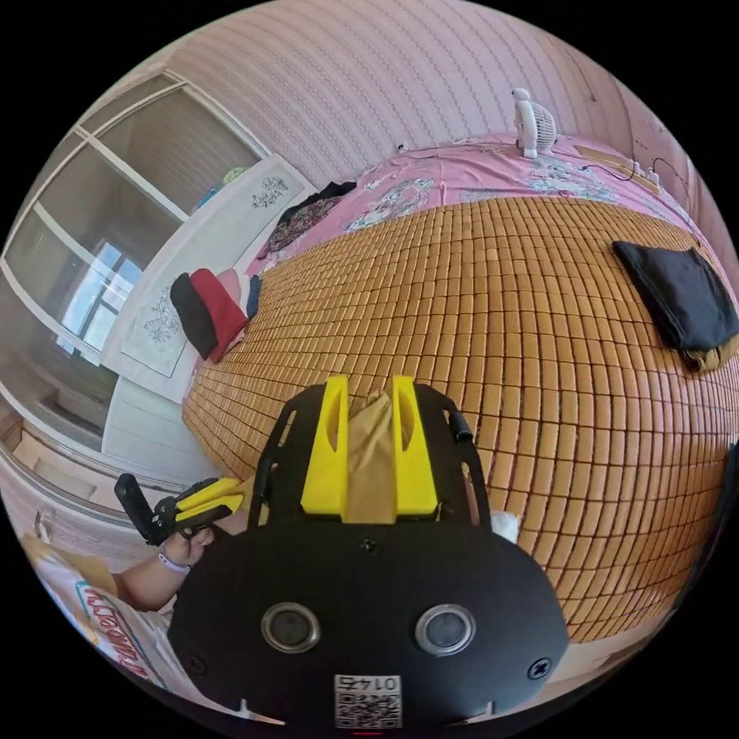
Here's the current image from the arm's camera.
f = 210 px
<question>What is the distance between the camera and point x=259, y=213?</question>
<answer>Depth: 1183 millimeters.</answer>
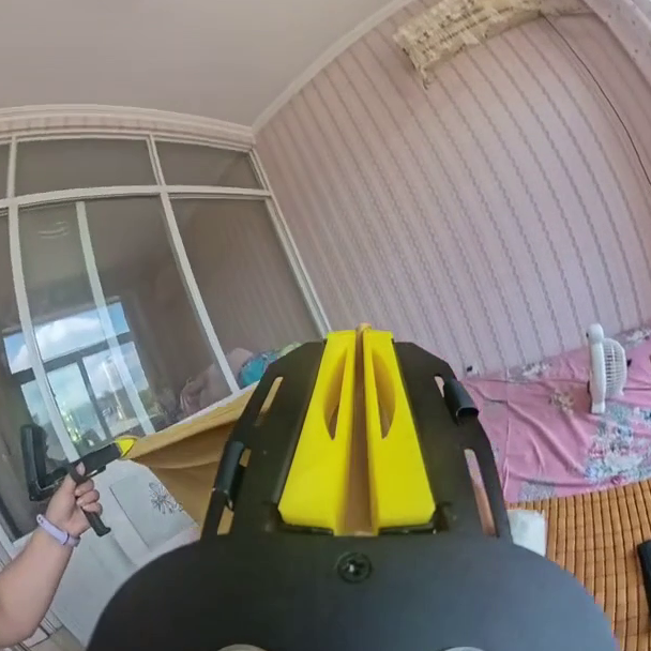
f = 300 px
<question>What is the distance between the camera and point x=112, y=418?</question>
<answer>Depth: 1331 millimeters.</answer>
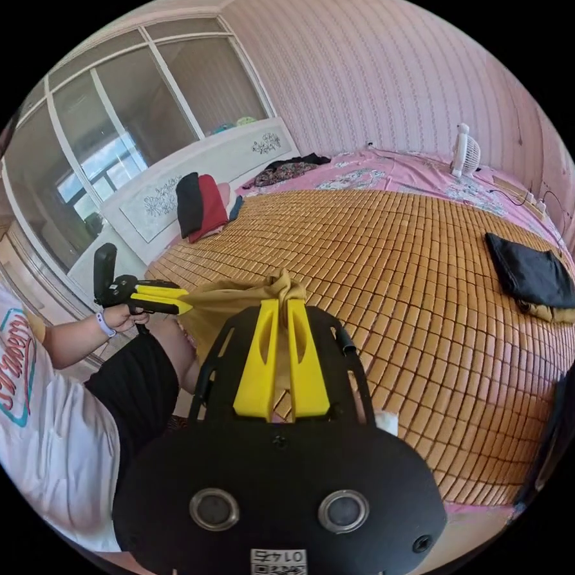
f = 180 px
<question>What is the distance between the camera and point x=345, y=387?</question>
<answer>Depth: 62 millimeters.</answer>
